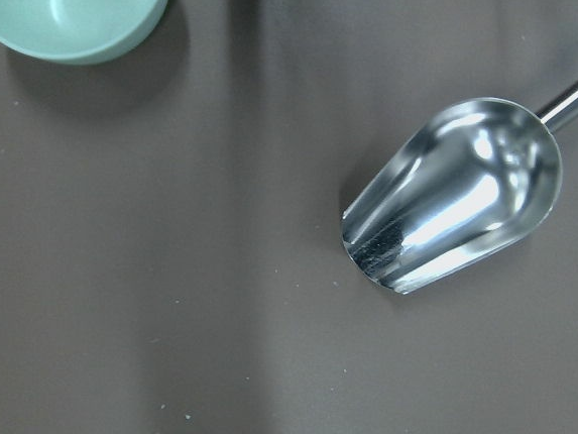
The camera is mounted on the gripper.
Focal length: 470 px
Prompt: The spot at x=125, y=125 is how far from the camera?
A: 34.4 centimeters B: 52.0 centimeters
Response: A

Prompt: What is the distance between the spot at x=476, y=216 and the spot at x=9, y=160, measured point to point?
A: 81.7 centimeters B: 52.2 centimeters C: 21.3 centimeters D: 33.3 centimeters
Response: D

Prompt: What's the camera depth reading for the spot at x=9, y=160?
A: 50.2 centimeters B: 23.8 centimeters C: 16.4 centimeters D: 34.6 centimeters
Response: D

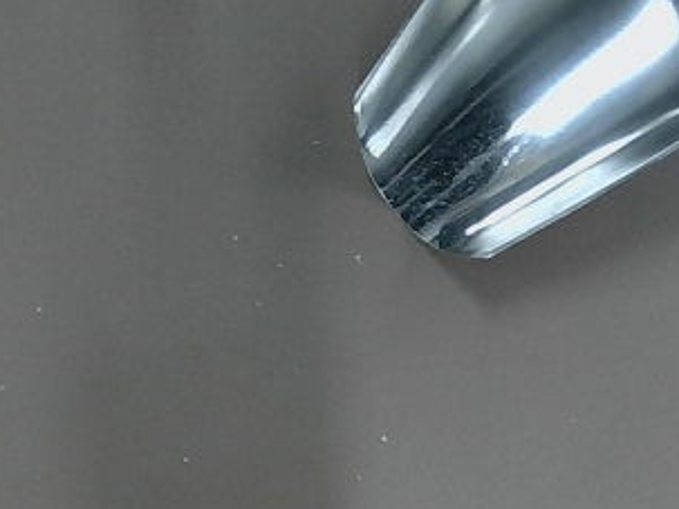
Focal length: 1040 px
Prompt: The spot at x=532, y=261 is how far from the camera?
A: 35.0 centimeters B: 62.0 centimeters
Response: A

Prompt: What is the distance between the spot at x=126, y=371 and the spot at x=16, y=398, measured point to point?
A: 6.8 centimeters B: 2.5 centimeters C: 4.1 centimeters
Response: C

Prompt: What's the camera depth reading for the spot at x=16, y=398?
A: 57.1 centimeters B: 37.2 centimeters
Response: B

